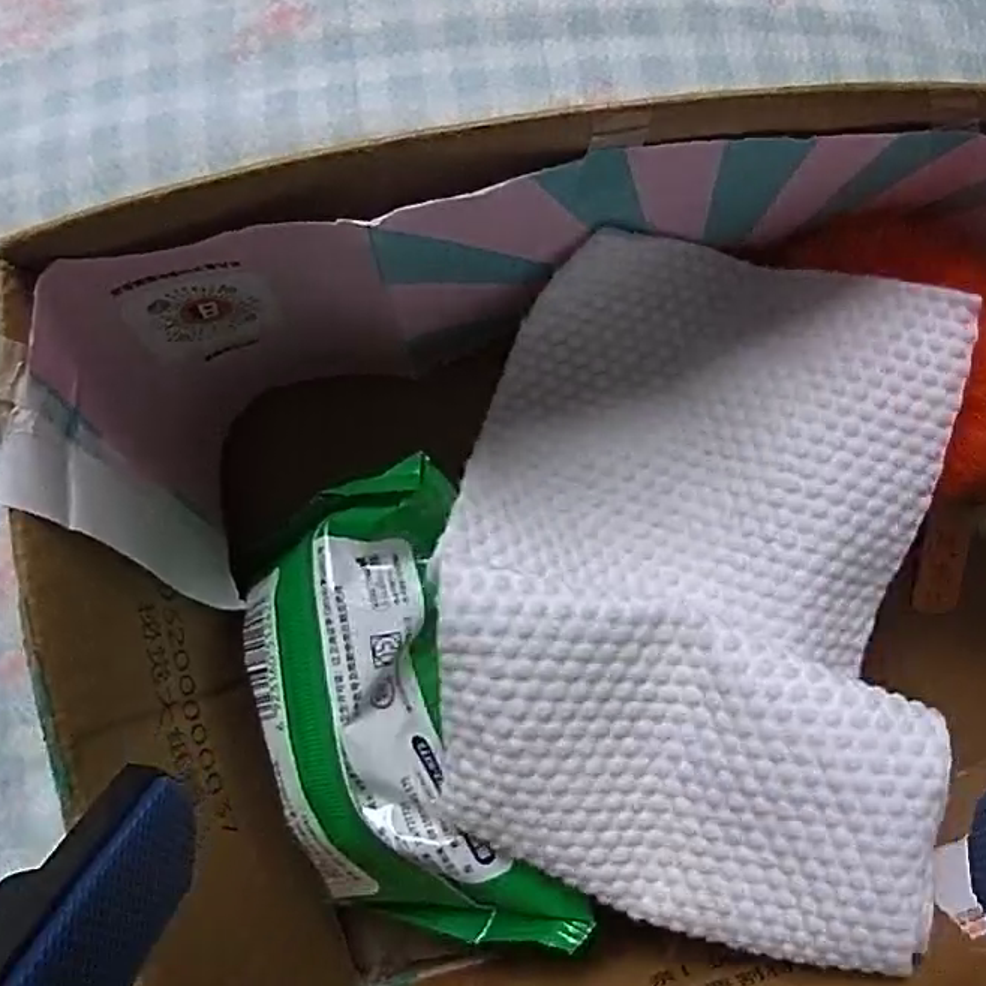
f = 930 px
Locate the green wipes pack with one point. 375,708
0.21 m of clearance, enough for the white waffle cloth at 708,631? Yes.
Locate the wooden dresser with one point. No wooden dresser visible.
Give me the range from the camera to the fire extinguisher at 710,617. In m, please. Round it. Can't see any fire extinguisher.
